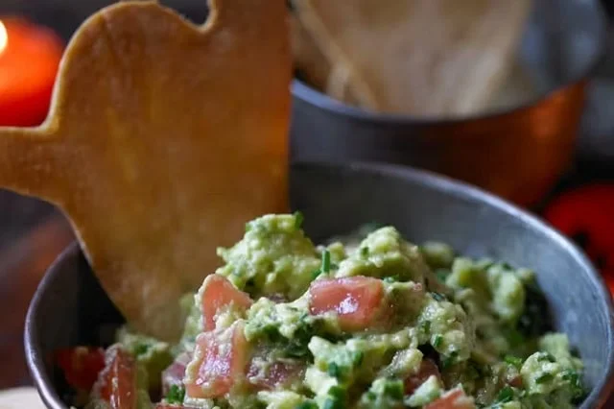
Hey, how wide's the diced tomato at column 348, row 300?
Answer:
12 millimeters
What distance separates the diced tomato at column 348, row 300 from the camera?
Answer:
298 millimeters
